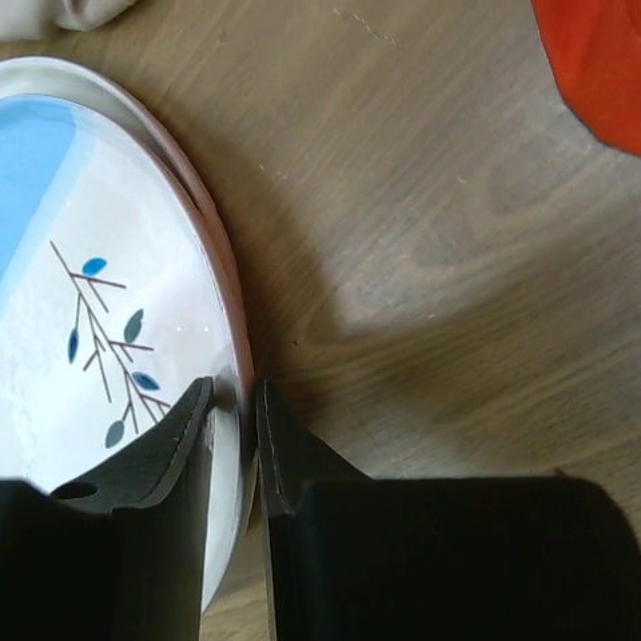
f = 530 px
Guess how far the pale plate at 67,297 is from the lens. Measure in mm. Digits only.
201
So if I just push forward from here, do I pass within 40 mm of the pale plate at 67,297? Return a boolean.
false
